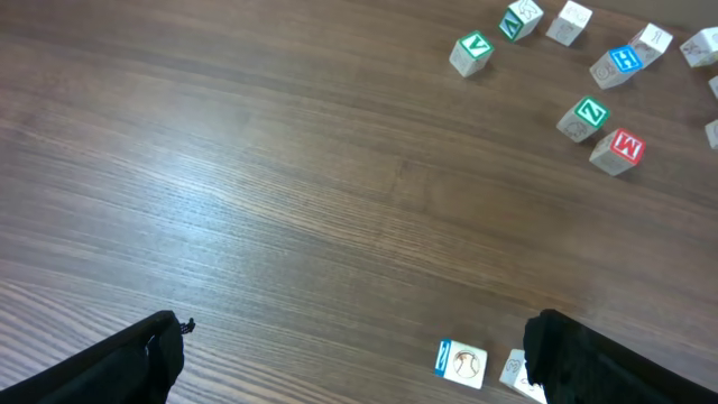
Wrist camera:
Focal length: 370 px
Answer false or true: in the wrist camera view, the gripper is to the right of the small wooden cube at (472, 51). false
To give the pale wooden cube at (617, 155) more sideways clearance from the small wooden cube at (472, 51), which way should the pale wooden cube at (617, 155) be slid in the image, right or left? right
